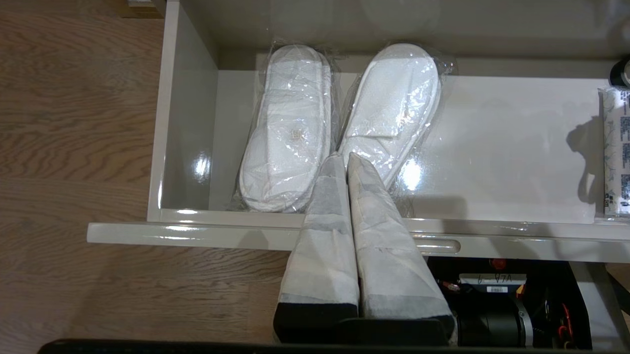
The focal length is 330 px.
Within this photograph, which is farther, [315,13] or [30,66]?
[30,66]

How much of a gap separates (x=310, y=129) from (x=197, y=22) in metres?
0.219

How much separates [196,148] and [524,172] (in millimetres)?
513

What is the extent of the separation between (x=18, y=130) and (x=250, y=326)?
35.82 inches

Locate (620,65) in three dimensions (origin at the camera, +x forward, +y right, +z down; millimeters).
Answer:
(518, 491, -179)

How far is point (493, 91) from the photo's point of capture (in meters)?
0.531

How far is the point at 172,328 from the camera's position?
2.849 ft

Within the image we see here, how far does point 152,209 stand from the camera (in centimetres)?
37.8

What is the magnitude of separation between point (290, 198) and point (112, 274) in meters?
0.745

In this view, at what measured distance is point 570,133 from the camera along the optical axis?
0.518 meters

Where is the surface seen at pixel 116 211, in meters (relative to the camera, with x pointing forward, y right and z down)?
(0.925, -0.567, 0.100)

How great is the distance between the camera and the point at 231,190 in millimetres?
531

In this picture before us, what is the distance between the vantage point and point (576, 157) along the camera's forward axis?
51.3 cm

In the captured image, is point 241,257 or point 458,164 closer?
point 458,164

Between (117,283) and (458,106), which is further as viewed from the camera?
(117,283)

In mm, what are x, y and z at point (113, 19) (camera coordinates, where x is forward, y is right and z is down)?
(1014, -628, -493)

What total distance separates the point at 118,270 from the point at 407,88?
892 mm

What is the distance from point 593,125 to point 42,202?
52.12 inches

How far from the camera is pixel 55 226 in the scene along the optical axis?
3.048 feet

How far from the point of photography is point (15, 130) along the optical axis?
3.214 feet

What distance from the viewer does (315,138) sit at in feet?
1.546
